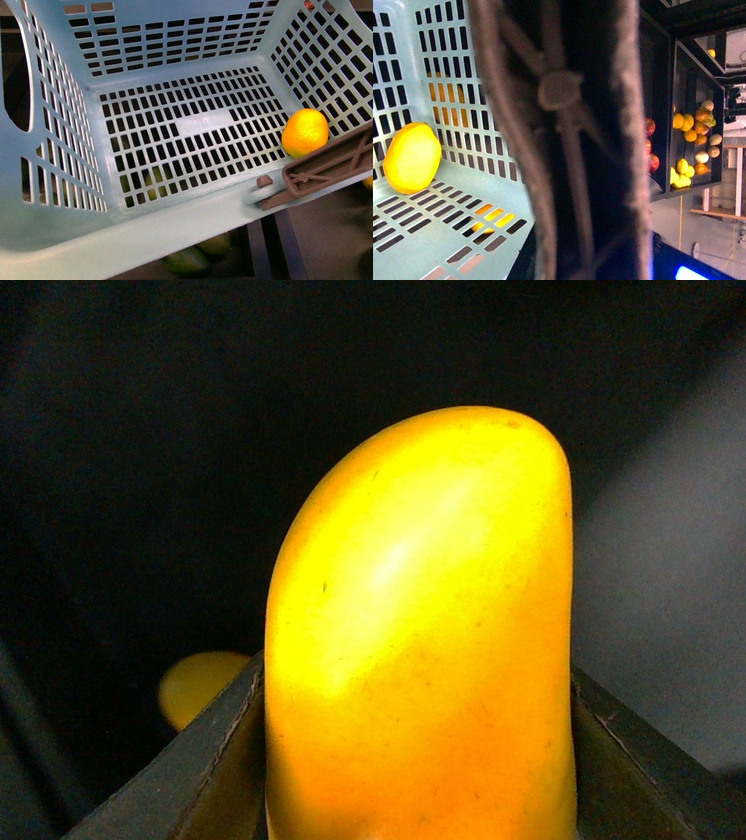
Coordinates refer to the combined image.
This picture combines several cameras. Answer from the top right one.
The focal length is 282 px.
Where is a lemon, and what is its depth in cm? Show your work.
Pixel: (411, 157)
Endpoints: (398, 191), (428, 125)
Size in pixels = √((428 − 398)² + (191 − 125)²) = 72 px
Physical size ≈ 7.8 cm
Distance from the camera = focal length × physical size / size in pixels = 282 × 7.8 / 72 = 30.5 cm
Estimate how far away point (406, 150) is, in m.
0.294
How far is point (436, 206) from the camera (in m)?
0.298
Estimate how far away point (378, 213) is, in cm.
28.7
